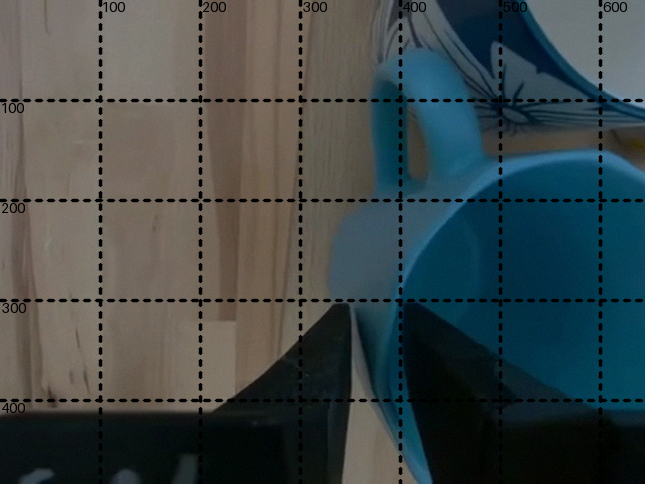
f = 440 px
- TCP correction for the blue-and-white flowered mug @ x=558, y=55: Right 1.2 inches, up 2.4 inches.
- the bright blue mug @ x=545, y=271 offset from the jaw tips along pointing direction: 1.7 inches.
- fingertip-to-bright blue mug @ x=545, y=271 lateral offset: Right 2.5 inches.
